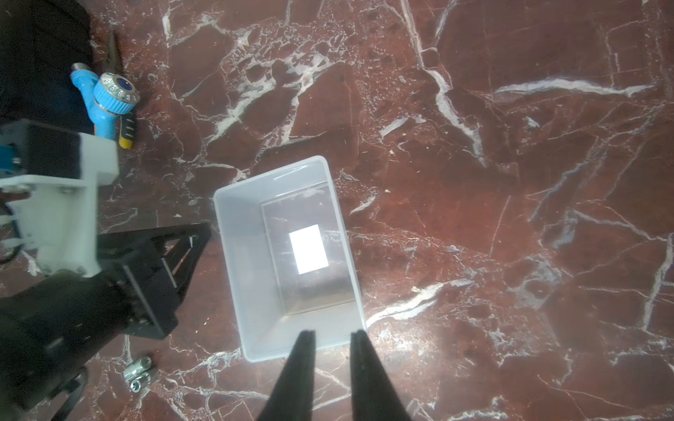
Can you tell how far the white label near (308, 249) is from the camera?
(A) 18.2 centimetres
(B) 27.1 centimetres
B
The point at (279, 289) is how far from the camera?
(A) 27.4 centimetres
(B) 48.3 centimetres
A
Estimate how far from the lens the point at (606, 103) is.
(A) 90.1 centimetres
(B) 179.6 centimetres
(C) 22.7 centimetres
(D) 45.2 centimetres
C
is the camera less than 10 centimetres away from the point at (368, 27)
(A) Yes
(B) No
B
